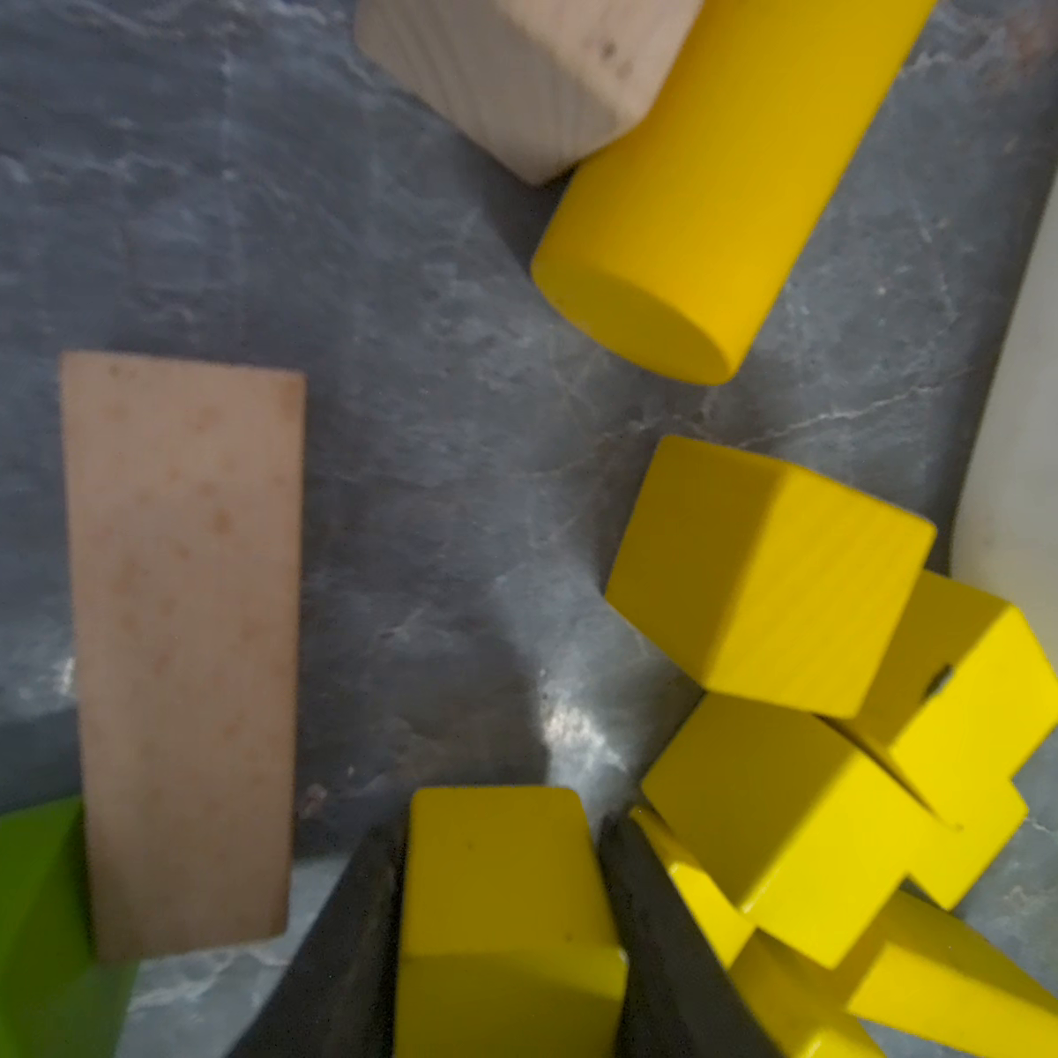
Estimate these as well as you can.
The longest side of the tan plank @ column 186, row 642 is approximately 7.4 cm.
The distance between the lens and the yellow block @ column 505, row 924 is 7.2 cm.
Seen from the camera, the yellow cylinder @ column 724, row 182 lies at a depth of 6.5 cm.
In this image, the depth of the tan block @ column 532, row 73 is roughly 6.0 cm.
The distance between the lens and the tan plank @ column 186, row 642 is 7.2 cm.
